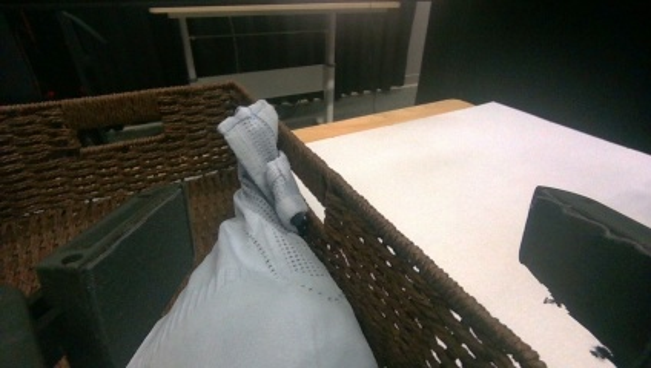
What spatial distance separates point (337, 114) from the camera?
2344 mm

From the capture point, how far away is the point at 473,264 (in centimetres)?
31.2

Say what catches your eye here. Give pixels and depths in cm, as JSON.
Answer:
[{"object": "basket wall", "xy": [384, 259], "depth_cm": 18.0}, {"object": "cloth", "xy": [261, 253], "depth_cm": 23.0}]

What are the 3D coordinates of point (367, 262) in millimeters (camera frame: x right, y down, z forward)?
(25, 46, 197)

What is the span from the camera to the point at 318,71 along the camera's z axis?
194.5 cm

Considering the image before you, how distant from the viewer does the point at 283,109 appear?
2.374 meters

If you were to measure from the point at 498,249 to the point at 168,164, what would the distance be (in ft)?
1.221

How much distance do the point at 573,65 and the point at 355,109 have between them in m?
1.563

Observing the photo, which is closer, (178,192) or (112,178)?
(178,192)

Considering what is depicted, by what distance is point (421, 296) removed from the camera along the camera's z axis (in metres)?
0.157

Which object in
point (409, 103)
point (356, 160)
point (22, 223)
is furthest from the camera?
point (409, 103)

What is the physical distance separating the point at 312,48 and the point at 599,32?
1497mm

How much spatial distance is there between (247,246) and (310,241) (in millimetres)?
55

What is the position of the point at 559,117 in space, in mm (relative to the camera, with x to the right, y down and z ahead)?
(730, -212, 1031)

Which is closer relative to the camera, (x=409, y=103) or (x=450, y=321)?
(x=450, y=321)

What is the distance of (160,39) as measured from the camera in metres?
1.687

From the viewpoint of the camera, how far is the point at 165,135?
373 mm

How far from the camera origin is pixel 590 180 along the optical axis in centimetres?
44.7
